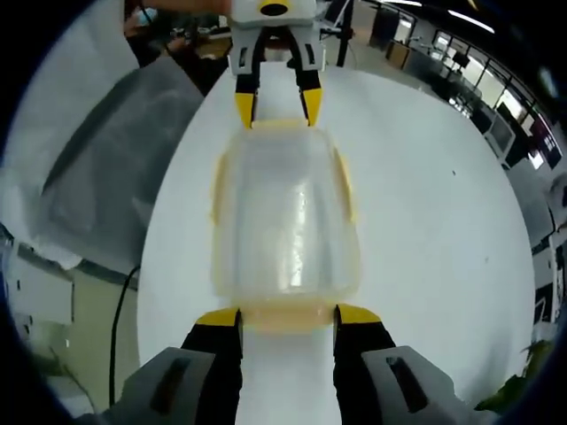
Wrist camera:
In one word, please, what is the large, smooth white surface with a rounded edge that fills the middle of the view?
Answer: Table
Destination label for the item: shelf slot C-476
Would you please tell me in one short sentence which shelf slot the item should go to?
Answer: The item should go to shelf slot C-476.
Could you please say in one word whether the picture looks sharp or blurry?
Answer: Blurry
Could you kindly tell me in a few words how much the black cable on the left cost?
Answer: Can't tell from the photo.
How far away does the spot at pixel column 285, row 221 sit from the point where this was shot?
Answer: 19.6 centimeters
